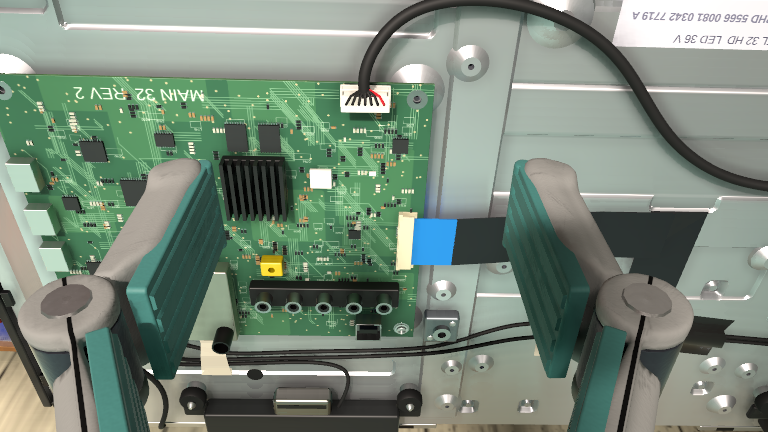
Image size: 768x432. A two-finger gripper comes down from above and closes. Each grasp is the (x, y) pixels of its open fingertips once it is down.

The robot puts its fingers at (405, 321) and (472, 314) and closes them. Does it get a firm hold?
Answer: No

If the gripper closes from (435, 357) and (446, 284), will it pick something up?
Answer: Yes

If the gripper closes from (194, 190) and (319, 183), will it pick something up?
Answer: Yes

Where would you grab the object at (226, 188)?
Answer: [[201, 185], [310, 186]]

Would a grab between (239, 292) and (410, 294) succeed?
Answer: Yes

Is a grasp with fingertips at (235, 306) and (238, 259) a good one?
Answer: No

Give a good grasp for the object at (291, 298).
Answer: [[323, 267], [326, 316]]

